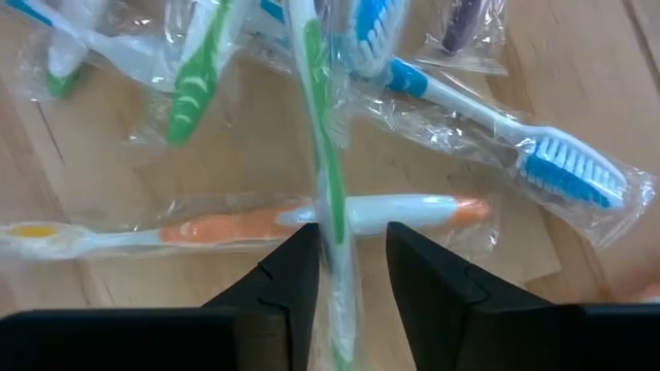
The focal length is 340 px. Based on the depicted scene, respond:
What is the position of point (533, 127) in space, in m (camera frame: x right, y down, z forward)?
(0.062, -0.017, 0.101)

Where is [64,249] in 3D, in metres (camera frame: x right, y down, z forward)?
(-0.105, 0.027, 0.132)

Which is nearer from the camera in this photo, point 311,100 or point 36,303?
point 311,100

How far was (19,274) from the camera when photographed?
0.152 m

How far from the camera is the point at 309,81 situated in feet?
0.338

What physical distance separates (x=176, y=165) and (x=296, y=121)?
0.169ft

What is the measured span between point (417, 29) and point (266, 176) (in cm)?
7.1

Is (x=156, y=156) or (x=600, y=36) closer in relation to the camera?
(x=600, y=36)

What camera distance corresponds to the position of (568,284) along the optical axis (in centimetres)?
11.0

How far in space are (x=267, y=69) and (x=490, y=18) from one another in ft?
0.245

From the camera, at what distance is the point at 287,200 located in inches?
4.84

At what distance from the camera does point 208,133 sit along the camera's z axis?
0.416 ft

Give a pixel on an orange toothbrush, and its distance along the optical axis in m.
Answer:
[258, 222], 0.117 m

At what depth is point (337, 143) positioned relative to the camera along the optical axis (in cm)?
11.6

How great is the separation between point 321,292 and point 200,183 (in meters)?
0.062

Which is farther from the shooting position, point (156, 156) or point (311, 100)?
point (156, 156)

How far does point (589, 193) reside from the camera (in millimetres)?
94

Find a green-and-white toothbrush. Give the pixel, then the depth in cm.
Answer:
[328,196], 10.7 cm

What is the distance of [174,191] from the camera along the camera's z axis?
132mm
